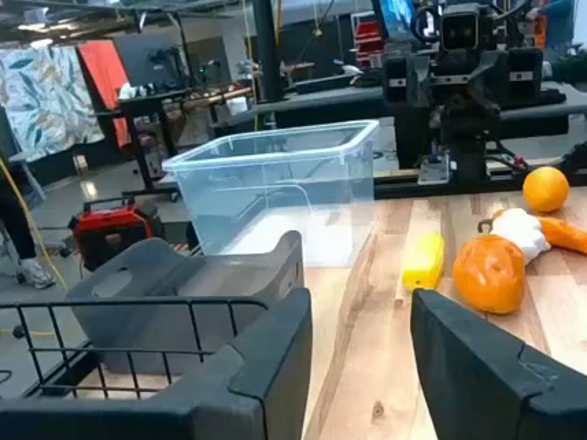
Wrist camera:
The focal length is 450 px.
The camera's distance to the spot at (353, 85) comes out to 1.204 metres.
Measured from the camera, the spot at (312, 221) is 0.529 metres away.
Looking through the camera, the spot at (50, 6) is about 4.927 metres away.
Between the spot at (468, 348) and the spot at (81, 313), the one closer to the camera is the spot at (468, 348).
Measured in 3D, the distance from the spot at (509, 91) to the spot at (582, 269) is 0.219 metres.
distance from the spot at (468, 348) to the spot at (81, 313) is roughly 0.389 metres
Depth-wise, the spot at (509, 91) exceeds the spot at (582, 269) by 0.074 metres.
